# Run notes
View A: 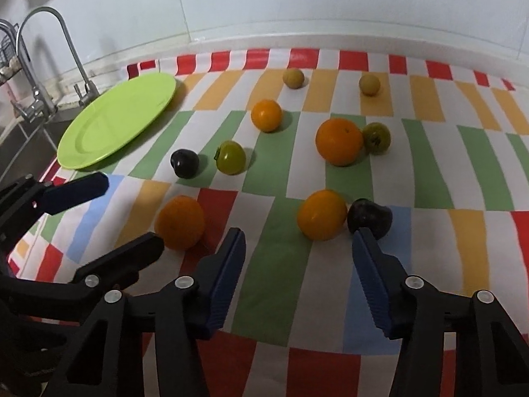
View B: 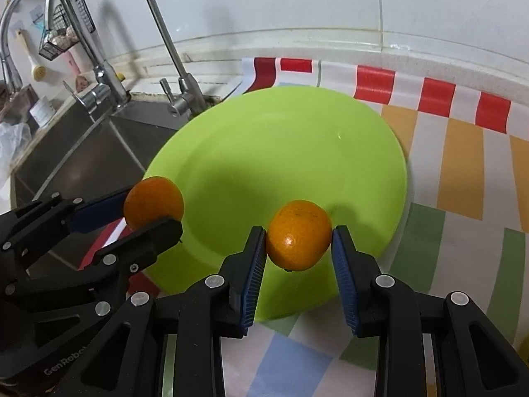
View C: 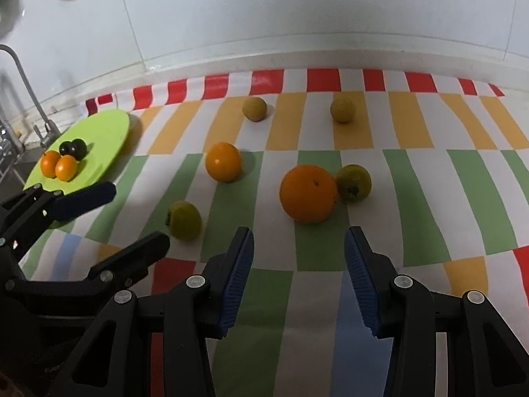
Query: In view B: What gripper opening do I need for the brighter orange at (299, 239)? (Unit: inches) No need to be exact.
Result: 1 inch.
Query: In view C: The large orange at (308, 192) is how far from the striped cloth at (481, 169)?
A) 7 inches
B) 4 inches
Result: A
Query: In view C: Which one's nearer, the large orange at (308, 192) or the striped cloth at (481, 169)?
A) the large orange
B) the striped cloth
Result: A
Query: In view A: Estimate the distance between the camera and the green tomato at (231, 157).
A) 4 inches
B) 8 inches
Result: B
